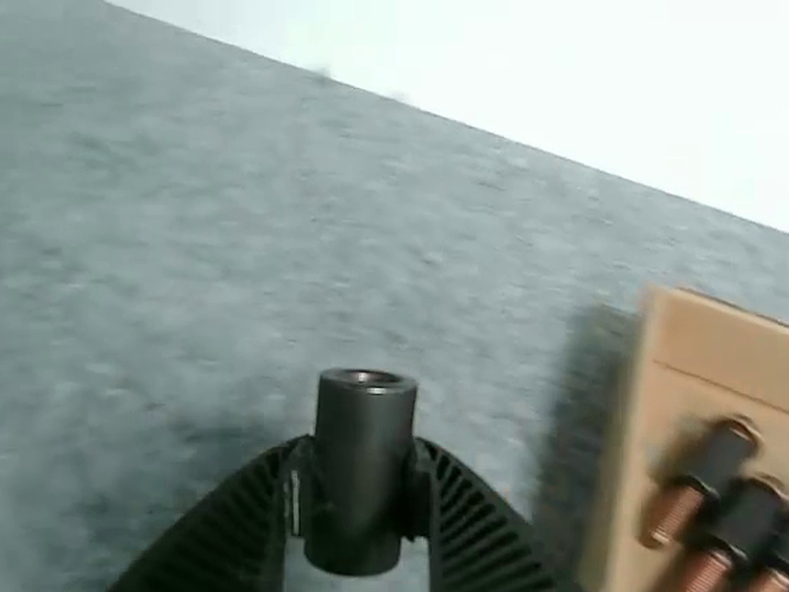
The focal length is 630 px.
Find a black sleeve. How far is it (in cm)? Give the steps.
Pixel: (360, 467)
Edges: (348, 575), (370, 370)
Span in pixels = √((370 − 348)² + (575 − 370)²) = 206 px
Actual span ≈ 4.0 cm
Distance from the camera = focal length × actual span / span in pixels = 630 × 4.0 / 206 = 12.2 cm
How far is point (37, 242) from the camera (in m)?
0.296
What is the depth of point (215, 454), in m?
0.229
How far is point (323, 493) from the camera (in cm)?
12.1
